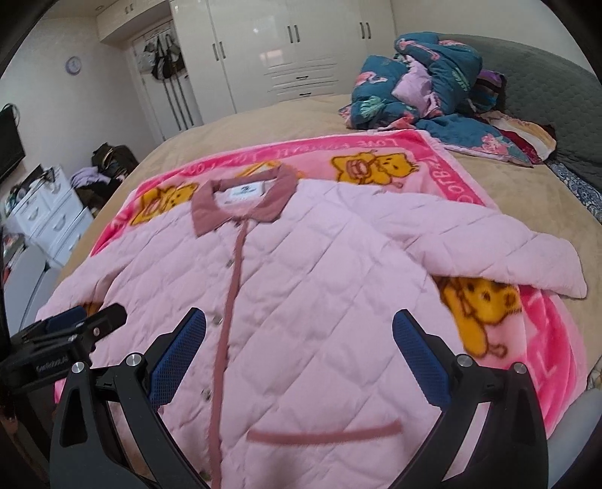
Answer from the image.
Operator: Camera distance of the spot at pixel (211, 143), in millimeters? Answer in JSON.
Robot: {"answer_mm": 965}
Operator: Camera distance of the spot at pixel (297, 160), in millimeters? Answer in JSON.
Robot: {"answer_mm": 603}
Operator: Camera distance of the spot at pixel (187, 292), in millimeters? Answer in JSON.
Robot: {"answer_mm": 314}
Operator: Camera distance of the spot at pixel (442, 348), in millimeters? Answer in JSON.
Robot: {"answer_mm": 70}
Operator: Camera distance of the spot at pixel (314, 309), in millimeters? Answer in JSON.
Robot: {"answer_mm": 260}
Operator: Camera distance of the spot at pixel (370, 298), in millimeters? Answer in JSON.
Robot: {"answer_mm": 254}
